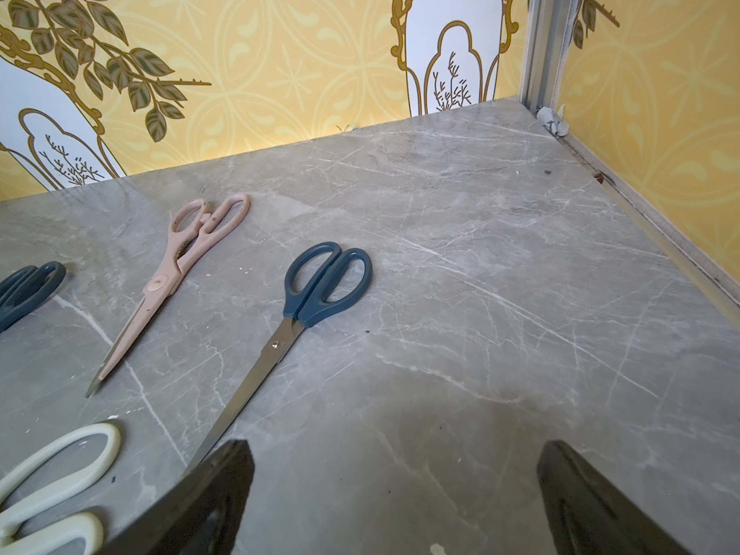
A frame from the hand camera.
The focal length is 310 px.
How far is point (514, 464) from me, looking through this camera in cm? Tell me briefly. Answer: Looking through the camera, point (514, 464) is about 14.9 centimetres away.
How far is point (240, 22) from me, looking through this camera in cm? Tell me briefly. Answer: Looking through the camera, point (240, 22) is about 38.1 centimetres away.
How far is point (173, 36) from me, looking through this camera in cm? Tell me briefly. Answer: Looking through the camera, point (173, 36) is about 38.5 centimetres away.
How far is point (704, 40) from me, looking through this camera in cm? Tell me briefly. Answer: Looking through the camera, point (704, 40) is about 22.2 centimetres away.
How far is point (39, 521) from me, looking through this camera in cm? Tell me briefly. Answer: Looking through the camera, point (39, 521) is about 18.0 centimetres away.
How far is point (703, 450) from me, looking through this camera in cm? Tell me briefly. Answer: Looking through the camera, point (703, 450) is about 13.7 centimetres away.
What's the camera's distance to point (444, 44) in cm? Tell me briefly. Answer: The depth at point (444, 44) is 38.6 centimetres.
